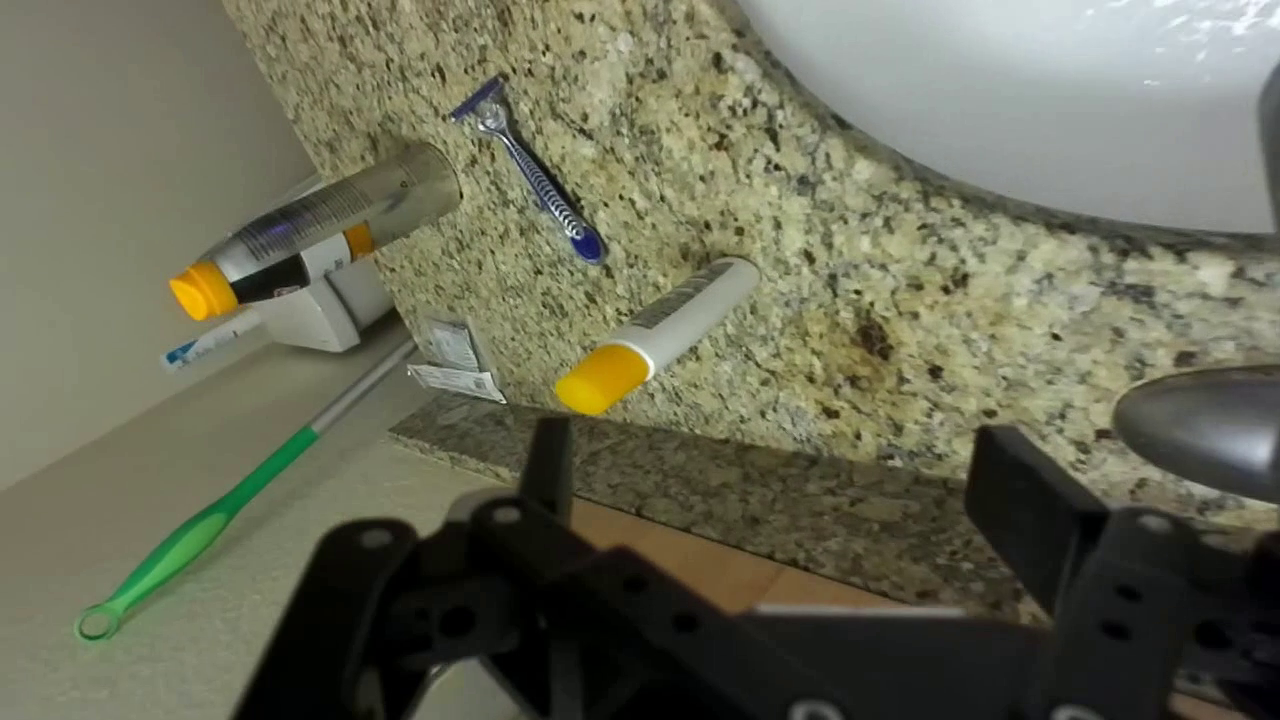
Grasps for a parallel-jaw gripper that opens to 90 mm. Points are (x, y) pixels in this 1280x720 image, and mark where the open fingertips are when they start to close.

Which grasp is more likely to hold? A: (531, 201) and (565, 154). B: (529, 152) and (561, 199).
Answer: A

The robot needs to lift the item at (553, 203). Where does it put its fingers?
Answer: [[526, 194], [569, 160]]

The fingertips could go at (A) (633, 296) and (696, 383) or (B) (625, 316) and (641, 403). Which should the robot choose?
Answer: B

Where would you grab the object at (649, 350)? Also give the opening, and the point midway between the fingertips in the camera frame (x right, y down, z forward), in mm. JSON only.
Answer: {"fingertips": [[610, 295], [637, 414]], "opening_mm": 66, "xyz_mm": [-7, -2, 333]}

